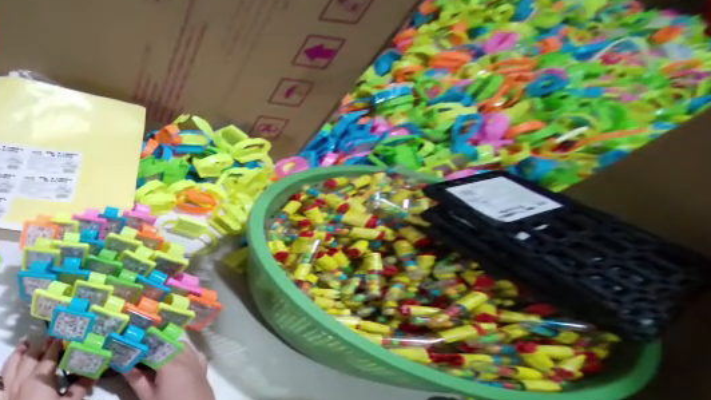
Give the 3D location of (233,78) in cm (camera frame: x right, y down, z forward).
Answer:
(-14.9, -23.3, 70.4)

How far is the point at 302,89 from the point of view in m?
0.748

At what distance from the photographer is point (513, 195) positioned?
22.59 inches

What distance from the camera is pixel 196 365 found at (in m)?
0.365

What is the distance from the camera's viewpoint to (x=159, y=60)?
648 mm

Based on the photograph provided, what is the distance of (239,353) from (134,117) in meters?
0.458

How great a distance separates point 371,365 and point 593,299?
172 millimetres

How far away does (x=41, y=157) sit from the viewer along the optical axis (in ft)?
1.710

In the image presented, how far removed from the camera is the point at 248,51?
2.238 feet

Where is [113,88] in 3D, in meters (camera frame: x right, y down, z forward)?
(-0.309, -0.245, 0.654)

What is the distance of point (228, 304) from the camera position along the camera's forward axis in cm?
51.5

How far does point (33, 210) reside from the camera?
0.449 meters

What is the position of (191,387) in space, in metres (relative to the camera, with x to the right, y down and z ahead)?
(-0.098, 0.200, 0.336)

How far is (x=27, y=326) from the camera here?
1.122 ft
